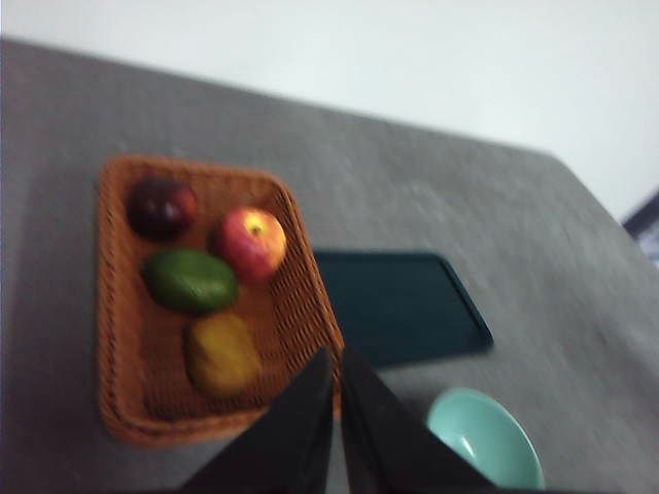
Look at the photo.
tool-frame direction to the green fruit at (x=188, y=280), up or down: Down
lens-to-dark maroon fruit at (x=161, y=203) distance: 43.8 centimetres
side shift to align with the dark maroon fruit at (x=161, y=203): 16.6 centimetres left
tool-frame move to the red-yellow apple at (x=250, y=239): 8.3 centimetres left, 7.6 centimetres down, 31.1 centimetres forward
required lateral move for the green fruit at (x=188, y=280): Left
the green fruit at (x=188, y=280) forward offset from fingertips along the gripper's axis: 26.3 centimetres
